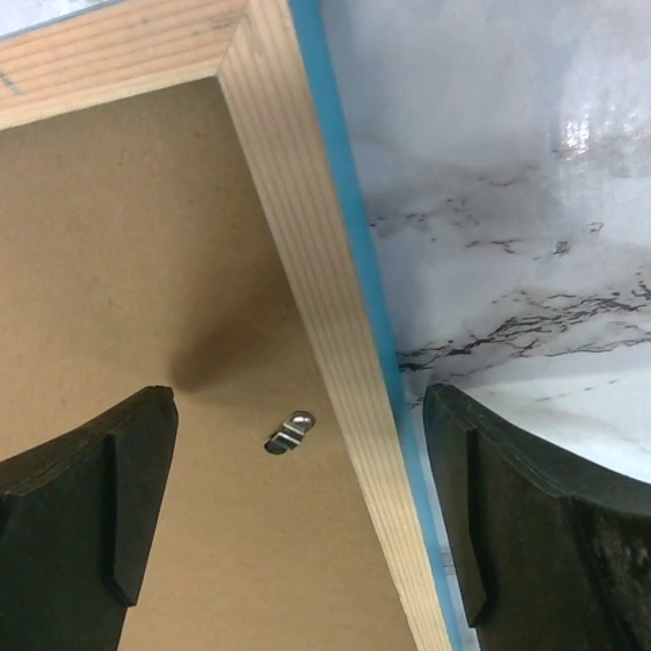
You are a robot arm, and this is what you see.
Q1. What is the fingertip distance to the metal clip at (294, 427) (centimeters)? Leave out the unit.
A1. 1.8

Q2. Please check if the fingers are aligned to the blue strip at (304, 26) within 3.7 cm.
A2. no

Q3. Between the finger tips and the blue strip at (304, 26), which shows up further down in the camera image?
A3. the finger tips

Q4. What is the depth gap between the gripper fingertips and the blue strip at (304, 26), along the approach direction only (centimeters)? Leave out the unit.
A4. 1.9

